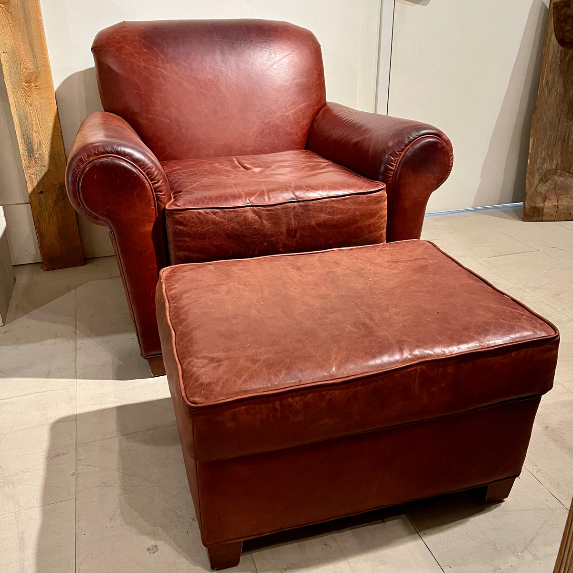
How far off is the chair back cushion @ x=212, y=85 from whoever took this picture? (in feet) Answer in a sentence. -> The depth is 7.9 feet.
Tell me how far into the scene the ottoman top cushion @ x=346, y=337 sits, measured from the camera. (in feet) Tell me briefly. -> Roughly 4.7 feet.
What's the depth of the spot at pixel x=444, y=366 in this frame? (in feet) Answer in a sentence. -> The camera is 4.6 feet from the spot at pixel x=444, y=366.
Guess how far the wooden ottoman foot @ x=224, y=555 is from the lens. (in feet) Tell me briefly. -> 4.8 feet from the camera.
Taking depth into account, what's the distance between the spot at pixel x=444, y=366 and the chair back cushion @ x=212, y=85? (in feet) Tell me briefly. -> approx 4.3 feet
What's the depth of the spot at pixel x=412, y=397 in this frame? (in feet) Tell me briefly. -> Approximately 4.6 feet.
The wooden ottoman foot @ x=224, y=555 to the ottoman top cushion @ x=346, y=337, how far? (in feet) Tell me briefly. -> About 1.4 feet apart.
